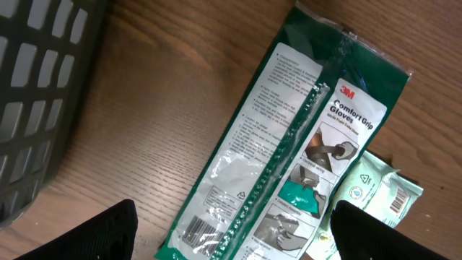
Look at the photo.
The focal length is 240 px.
To list the small pale packet near <372, 191> ahead of the green glove packet near <289, 144> when naming things across the image from one edge to the other, which edge, right or left, do you begin at?
right
Would pulling the small pale packet near <372, 191> to the right bring it closer to the centre of the photo?
no
If this photo were flipped upside down, would the small pale packet near <372, 191> appear below the green glove packet near <289, 144>?
no
